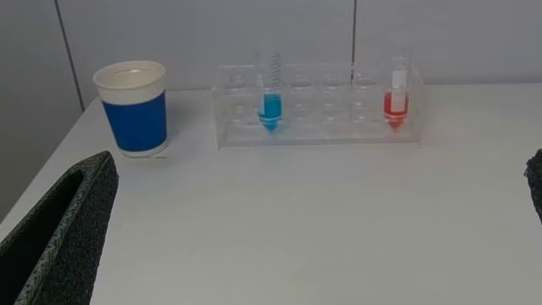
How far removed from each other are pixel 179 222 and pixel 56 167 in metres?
0.190

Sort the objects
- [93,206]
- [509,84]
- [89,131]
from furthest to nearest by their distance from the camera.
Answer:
[509,84], [89,131], [93,206]

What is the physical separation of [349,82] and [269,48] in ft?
0.402

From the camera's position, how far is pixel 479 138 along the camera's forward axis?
621 mm

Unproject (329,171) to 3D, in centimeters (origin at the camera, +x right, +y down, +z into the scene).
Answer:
(6.5, 2.1, 57.3)

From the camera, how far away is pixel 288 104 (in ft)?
2.196

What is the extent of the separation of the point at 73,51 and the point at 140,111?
25.3cm

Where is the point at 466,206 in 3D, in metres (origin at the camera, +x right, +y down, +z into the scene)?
(0.192, 0.053, 0.506)

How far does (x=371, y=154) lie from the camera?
602 millimetres

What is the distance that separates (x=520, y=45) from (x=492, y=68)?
0.049m

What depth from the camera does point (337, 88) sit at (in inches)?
27.93

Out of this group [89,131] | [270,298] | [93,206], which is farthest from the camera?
[89,131]

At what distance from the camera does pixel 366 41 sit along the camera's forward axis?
743 millimetres

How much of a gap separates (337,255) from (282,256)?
0.159 ft

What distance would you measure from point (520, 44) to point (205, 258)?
0.556 meters

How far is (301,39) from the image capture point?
74.2 cm

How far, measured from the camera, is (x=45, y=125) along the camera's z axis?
2.778ft

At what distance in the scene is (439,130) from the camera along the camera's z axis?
64.1 centimetres

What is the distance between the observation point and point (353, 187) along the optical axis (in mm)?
543

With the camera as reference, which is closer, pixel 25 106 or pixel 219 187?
pixel 219 187

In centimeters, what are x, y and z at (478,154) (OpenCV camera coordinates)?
(23.7, 0.2, 59.1)

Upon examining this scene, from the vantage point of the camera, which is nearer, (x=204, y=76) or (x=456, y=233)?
(x=456, y=233)

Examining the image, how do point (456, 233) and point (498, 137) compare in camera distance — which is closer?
point (456, 233)
